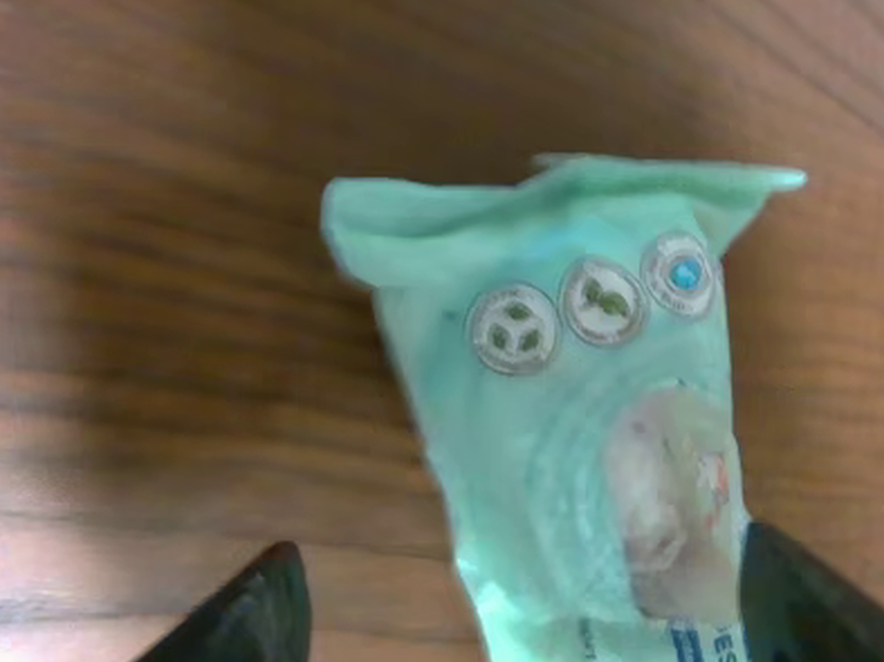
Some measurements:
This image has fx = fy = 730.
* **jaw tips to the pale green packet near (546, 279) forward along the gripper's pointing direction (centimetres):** 3
